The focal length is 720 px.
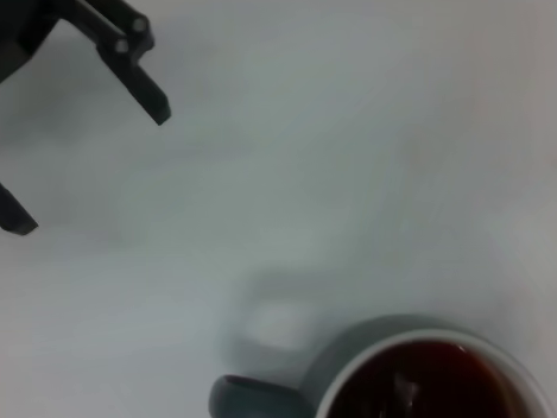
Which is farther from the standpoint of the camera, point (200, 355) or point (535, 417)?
point (200, 355)

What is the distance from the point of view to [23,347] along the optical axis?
12.58 inches

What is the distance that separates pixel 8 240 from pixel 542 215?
24.2 cm

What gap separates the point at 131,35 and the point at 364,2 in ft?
0.472

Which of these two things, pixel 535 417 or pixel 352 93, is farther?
pixel 352 93

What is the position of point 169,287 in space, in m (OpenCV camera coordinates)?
(-0.049, 0.036, 0.324)

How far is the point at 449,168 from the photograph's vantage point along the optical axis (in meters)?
0.332

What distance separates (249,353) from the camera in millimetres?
317

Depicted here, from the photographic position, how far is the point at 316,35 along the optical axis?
1.135 feet

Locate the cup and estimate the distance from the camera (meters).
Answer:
(242, 405), 0.267 meters

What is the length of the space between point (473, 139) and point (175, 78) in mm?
143

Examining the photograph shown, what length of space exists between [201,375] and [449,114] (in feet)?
0.540

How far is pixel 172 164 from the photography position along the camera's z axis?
0.335 meters

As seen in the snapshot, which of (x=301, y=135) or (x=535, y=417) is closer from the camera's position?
(x=535, y=417)

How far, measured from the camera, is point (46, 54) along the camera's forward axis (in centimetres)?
34.7

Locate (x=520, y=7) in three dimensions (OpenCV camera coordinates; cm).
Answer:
(11.5, -9.5, 34.6)

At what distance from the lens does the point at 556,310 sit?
31.9 centimetres

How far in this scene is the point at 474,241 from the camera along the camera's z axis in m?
0.326
